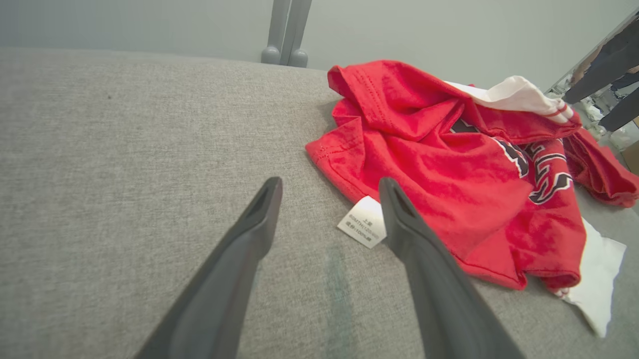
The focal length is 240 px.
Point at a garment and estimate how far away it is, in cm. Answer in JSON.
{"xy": [449, 185], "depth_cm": 16.9}
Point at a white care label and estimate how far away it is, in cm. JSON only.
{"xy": [364, 226], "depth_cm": 14.7}
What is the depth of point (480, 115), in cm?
22.8
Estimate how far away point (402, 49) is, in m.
0.625
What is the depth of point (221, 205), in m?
0.140
